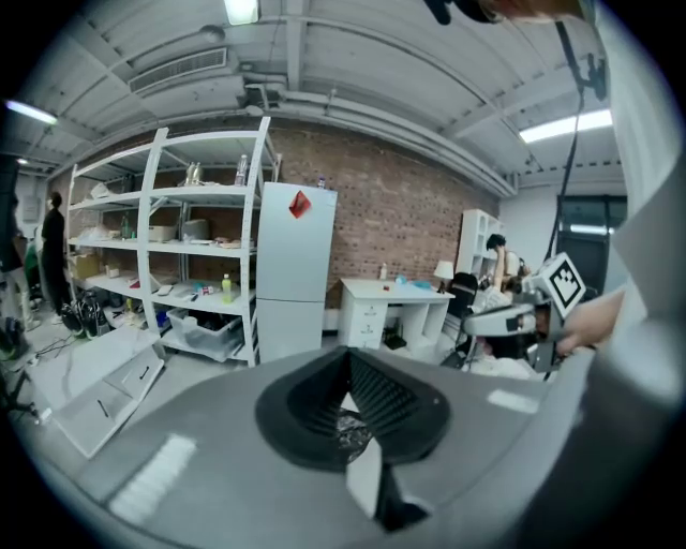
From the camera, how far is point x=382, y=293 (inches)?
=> around 60.3 inches
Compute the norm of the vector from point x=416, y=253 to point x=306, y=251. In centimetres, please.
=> around 162.6 centimetres
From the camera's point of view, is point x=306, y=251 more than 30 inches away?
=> yep
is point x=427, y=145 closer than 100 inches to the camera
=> yep
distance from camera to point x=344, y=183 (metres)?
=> around 1.740 metres
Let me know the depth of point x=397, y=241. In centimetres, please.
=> around 204.0 centimetres
